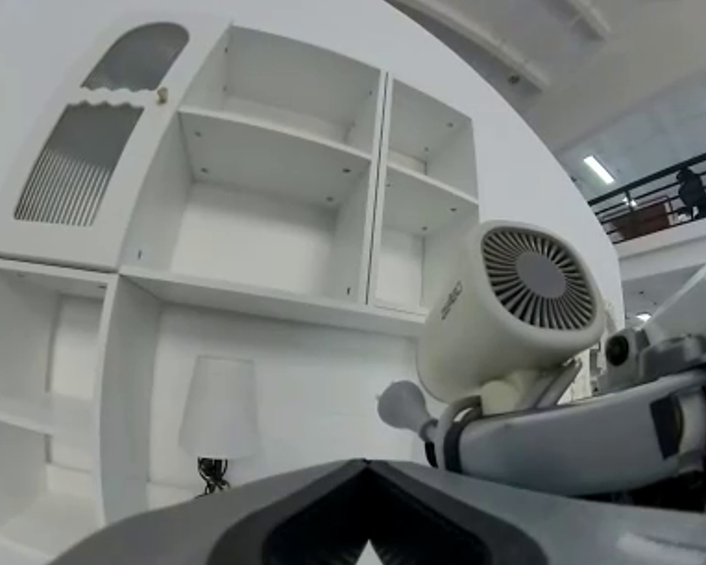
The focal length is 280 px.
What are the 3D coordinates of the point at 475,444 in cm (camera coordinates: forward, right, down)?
(8.1, 4.3, 5.5)

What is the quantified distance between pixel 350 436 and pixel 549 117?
5599 millimetres

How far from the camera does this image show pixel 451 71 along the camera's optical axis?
1.213 metres

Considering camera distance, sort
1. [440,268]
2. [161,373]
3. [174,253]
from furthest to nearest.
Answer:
[440,268]
[174,253]
[161,373]

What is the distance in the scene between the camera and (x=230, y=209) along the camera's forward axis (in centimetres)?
67.8

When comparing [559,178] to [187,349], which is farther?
[559,178]

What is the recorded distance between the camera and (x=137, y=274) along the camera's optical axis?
365 mm

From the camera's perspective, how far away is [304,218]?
2.430ft

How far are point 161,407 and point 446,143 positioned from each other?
1.067 m

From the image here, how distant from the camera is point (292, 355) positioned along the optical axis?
65.1 cm

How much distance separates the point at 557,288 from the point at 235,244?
0.682 m

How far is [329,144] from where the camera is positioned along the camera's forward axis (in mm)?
537

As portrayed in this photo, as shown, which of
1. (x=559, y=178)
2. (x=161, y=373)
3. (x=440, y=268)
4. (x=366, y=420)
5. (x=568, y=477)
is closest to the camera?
(x=568, y=477)

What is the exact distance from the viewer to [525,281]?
10.5cm

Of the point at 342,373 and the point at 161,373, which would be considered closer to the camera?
the point at 161,373

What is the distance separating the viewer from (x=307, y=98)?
2.486ft

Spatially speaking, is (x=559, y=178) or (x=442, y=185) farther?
(x=559, y=178)

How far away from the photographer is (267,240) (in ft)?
2.274

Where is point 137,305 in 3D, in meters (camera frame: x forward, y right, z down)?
(0.432, -0.387, 0.031)

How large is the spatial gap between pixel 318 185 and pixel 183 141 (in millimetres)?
313

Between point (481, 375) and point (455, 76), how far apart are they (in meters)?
1.596

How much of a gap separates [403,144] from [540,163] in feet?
3.178

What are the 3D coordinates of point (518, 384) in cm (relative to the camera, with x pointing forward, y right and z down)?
(10.6, 7.3, 4.4)
